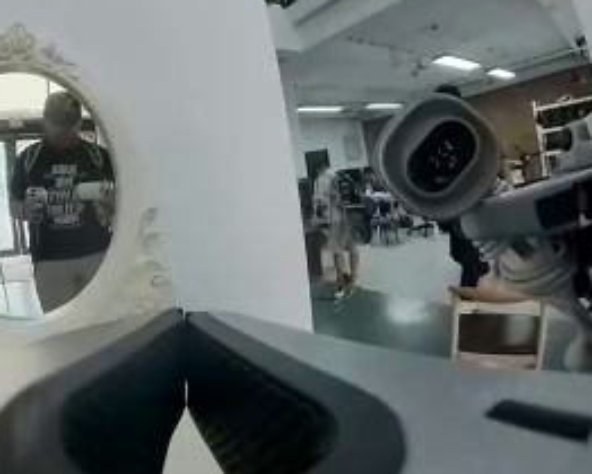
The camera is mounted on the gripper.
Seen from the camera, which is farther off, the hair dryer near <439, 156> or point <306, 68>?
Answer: Point <306, 68>
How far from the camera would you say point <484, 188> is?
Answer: Approx. 19 cm
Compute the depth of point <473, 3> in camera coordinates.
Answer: Approx. 305 cm
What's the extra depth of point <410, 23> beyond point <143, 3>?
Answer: Approx. 274 cm
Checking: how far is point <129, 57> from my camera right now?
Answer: Approx. 68 cm
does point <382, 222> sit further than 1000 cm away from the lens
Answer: No
